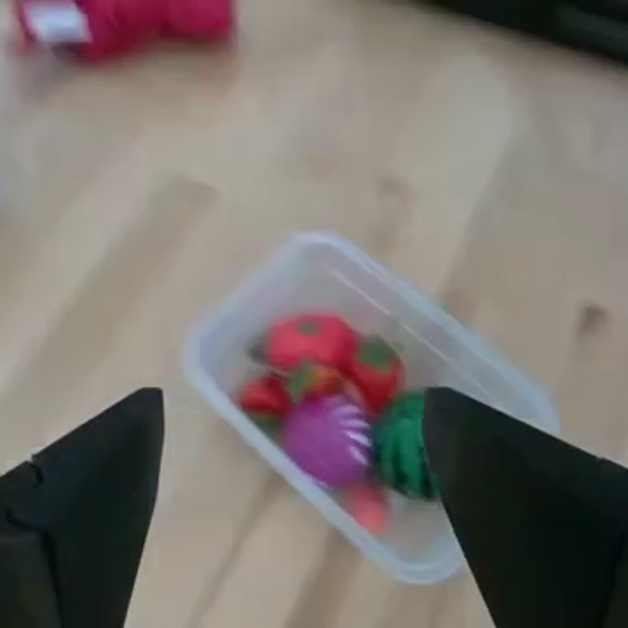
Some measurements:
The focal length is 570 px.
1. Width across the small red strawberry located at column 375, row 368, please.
Roughly 1.3 inches
